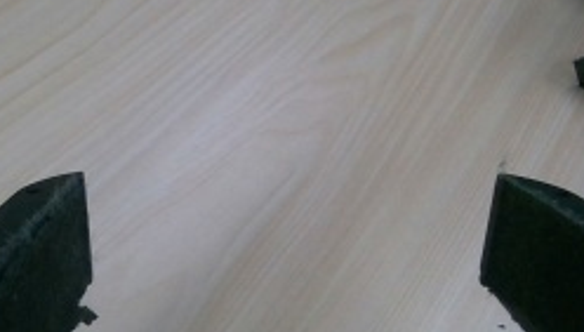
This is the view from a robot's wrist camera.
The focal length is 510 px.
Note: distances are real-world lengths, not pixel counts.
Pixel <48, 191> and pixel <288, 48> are 20.7 cm apart.
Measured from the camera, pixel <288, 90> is 26.3 cm away.
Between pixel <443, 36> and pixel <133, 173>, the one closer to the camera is pixel <133, 173>.
